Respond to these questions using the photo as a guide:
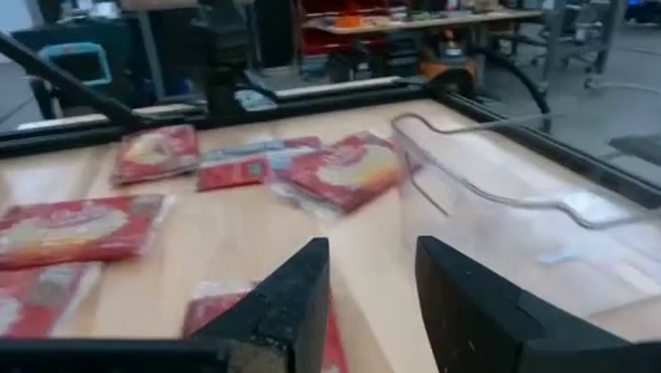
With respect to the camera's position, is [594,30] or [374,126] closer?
[374,126]

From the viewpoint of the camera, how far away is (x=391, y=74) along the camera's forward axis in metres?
2.972

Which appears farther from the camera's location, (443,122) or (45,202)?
(443,122)

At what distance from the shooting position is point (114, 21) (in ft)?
7.414

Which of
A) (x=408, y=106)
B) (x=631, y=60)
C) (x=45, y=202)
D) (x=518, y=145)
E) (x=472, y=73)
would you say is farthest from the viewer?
(x=631, y=60)

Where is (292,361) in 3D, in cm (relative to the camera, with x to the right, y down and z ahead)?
(-0.5, 2.5, 5.9)

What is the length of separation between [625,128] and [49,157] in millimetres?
3192

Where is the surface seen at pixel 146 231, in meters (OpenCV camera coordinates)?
(-0.167, 0.041, 0.381)

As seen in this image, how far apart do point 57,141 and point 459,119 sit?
60.0 centimetres

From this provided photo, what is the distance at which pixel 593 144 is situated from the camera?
254.1cm

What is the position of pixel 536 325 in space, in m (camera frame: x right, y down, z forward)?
(0.030, 0.020, 0.062)

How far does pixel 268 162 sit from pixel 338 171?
93mm

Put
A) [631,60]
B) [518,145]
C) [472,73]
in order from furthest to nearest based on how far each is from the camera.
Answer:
[631,60]
[472,73]
[518,145]

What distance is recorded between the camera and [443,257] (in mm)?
91

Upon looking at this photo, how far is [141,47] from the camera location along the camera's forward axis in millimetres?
2458

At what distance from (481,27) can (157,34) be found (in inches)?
96.42

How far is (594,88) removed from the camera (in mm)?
3533

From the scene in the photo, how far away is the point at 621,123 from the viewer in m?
2.807

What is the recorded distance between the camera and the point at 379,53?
304.2 cm

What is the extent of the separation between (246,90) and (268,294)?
0.667m

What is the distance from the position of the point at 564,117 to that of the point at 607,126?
28.6cm

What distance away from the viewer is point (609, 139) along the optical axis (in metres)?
2.602

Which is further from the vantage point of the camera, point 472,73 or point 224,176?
point 472,73
